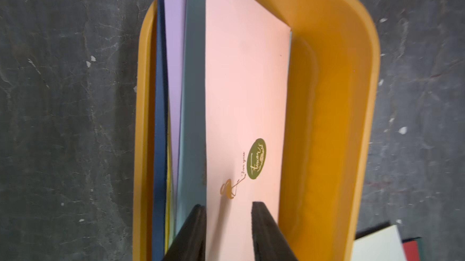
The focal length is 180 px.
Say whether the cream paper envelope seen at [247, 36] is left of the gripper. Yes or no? No
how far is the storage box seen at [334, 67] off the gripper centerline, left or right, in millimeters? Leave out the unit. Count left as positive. -89
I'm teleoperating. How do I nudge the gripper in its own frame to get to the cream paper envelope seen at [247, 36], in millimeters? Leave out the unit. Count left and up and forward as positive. [-12, 79, 58]
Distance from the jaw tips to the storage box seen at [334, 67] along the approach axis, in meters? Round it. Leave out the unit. 0.09
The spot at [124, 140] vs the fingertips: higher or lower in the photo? Higher
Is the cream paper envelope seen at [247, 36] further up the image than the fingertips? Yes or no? Yes
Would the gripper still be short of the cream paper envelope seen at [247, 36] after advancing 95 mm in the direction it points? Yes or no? No
